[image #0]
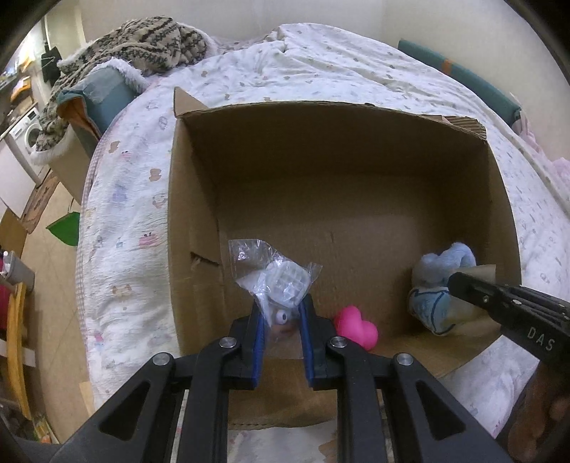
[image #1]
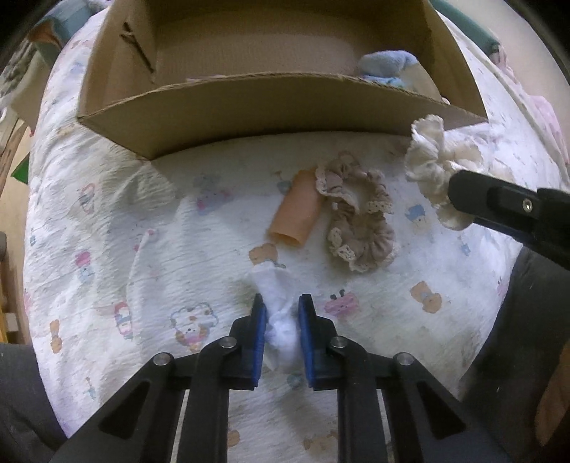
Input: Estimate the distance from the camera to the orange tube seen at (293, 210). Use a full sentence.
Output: The range from the camera to the orange tube seen at (293, 210) is 13.5 cm.
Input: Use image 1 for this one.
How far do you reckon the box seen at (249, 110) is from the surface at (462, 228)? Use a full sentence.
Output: Going straight from the box seen at (249, 110) to the surface at (462, 228) covers 12.4 cm.
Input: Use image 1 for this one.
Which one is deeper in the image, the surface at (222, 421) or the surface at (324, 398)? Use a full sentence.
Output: Comparing the surface at (222, 421) and the surface at (324, 398), the more distant object is the surface at (324, 398).
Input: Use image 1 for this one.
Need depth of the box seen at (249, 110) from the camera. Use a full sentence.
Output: From where the picture was taken, the box seen at (249, 110) is about 10.3 cm away.
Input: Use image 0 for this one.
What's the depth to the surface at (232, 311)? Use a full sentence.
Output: Measured from the camera, the surface at (232, 311) is 18.5 cm away.
